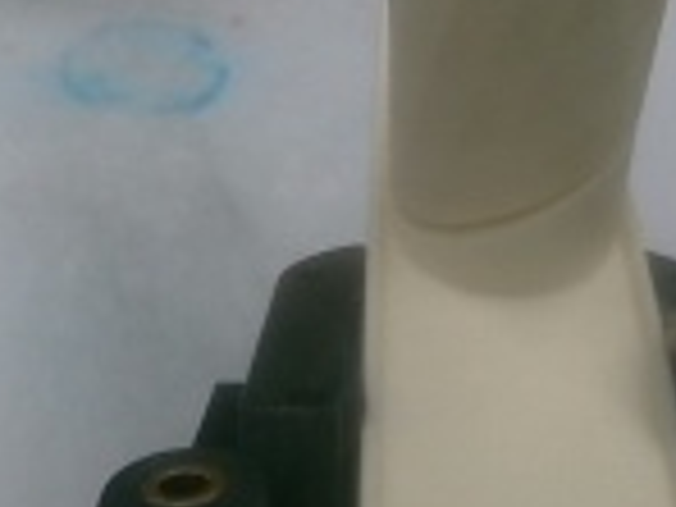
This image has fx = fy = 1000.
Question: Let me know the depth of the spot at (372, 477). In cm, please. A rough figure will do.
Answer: Roughly 8 cm.

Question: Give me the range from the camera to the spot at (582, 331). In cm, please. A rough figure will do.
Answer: I'd estimate 9 cm.

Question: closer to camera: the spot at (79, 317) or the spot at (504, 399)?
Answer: It's the spot at (504, 399).

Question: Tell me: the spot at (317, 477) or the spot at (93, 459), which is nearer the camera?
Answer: Looks like the spot at (317, 477).

